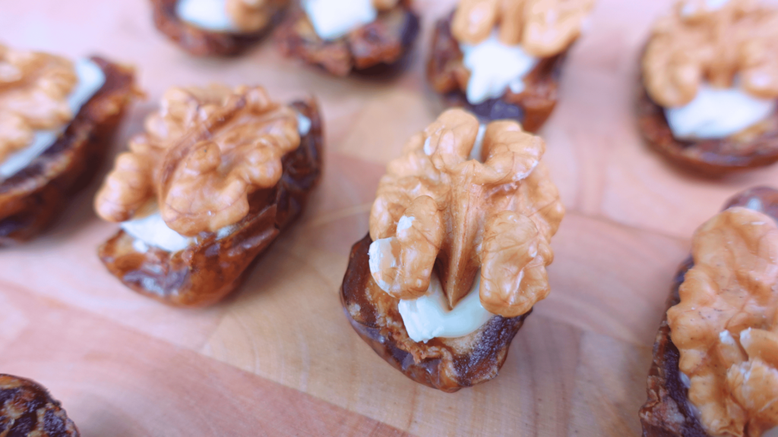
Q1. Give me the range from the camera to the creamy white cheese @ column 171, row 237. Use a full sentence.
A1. Relative to the camera, the creamy white cheese @ column 171, row 237 sits at a depth of 0.080m.

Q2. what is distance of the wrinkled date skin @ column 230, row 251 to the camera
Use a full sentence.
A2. In this image, the depth of the wrinkled date skin @ column 230, row 251 is roughly 0.078m.

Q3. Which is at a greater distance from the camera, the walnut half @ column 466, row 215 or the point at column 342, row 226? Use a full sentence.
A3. Between the point at column 342, row 226 and the walnut half @ column 466, row 215, the one that lies farther from the camera is the point at column 342, row 226.

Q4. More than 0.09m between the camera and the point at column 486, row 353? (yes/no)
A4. no

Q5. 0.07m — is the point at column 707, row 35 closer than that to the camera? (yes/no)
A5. no

